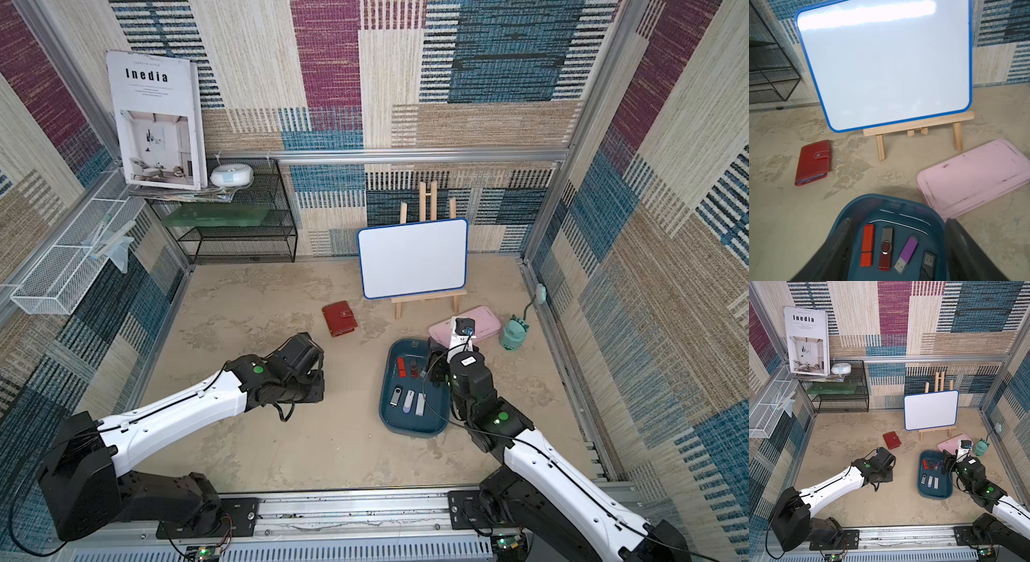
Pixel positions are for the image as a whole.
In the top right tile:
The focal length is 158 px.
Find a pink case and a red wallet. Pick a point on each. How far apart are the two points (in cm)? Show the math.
Pink case: at (976, 175), depth ≈ 28.6 cm
Red wallet: at (813, 161), depth ≈ 38.9 cm
Offset across the image ≈ 35.1 cm
Depth offset = 38.9 - 28.6 = 10.3 cm
Total distance = √(offset across the image² + depth offset²) = √(35.1² + 10.3²) = 36.6 cm
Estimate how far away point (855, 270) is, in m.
0.24
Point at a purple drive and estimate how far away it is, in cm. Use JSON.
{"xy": [907, 252], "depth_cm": 24.3}
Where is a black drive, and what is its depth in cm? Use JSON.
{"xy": [928, 261], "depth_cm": 23.5}
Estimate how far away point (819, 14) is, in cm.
26.9
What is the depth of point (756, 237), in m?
0.30
